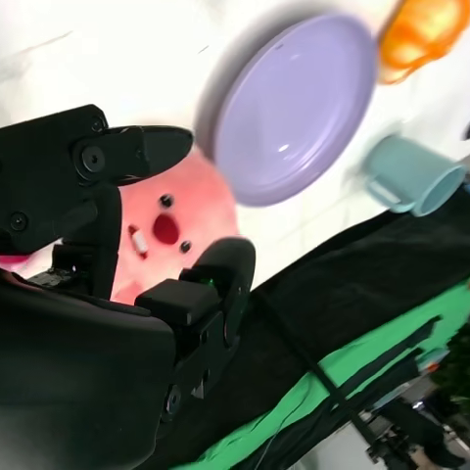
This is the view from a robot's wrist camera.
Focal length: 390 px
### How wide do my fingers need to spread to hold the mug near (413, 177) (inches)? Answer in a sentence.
The mug near (413, 177) is approximately 4.7 in in width.

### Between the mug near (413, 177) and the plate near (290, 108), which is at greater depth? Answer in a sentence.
In this photo, of the mug near (413, 177) and the plate near (290, 108), the more distant one is the mug.

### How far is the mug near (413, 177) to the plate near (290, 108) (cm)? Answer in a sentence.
The vector from the mug near (413, 177) to the plate near (290, 108) has a length of 20.5 cm.

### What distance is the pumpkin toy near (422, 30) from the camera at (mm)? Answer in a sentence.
The pumpkin toy near (422, 30) has a depth from the camera of 362 mm.

